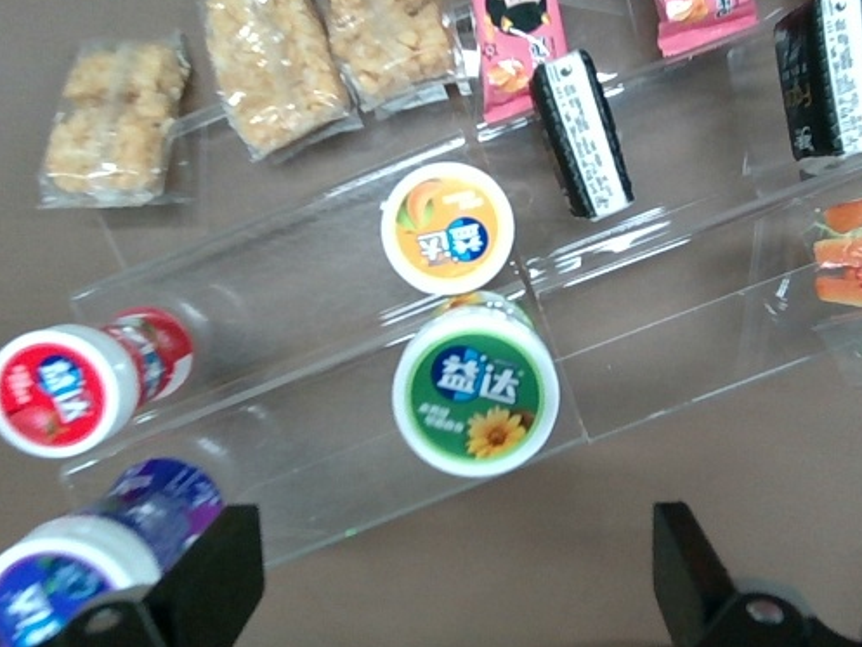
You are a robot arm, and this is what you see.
Treating the picture as a map oriented with north at the top, which is further south: the green gum or the orange-lidded bottle seen at x=448, y=228?
Answer:
The green gum.
In pixel coordinates where y counts downward from the top row, which of the orange-lidded bottle seen at x=448, y=228 or the green gum has the larger y value?
Answer:
The green gum.
